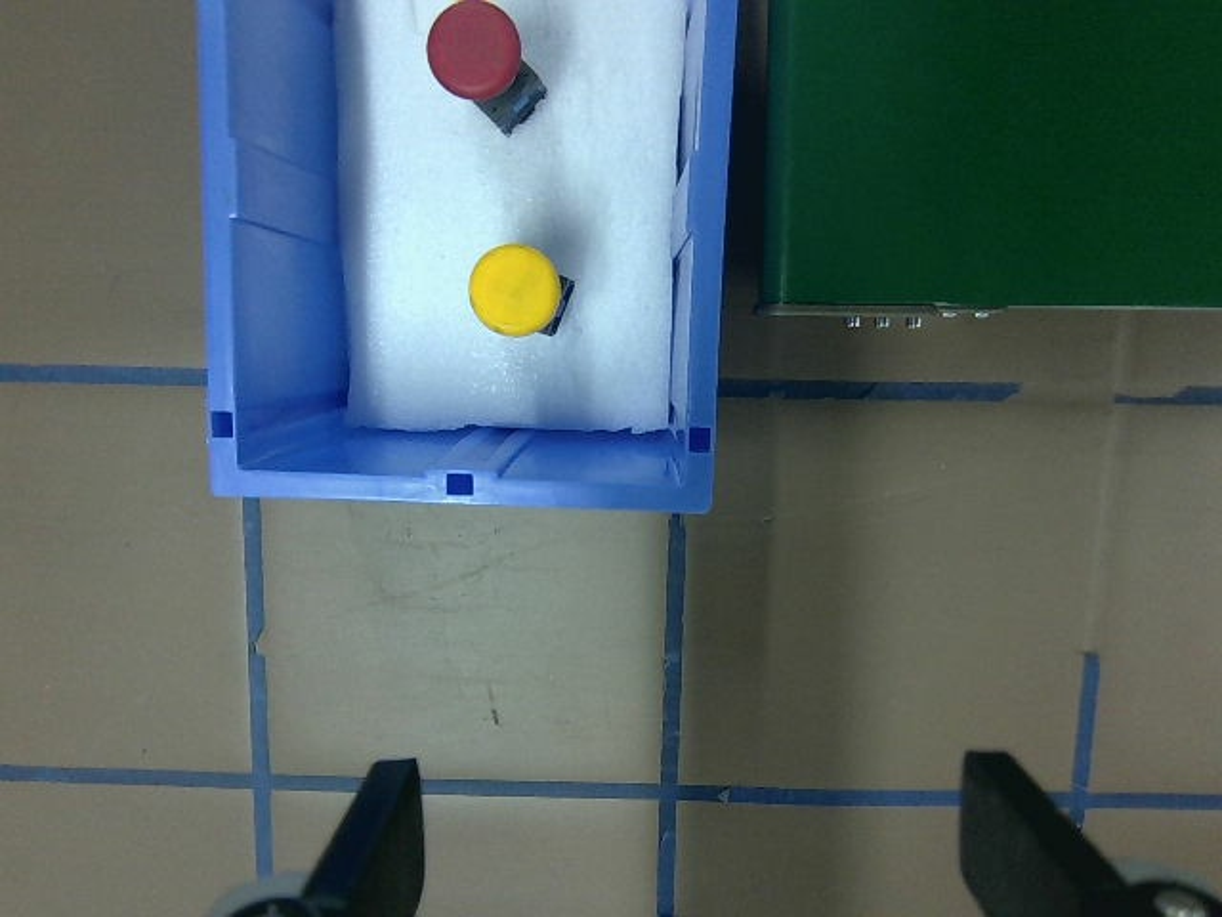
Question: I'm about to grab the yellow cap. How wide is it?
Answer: roughly 3.8 cm

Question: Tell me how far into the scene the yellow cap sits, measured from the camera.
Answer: roughly 37.0 cm

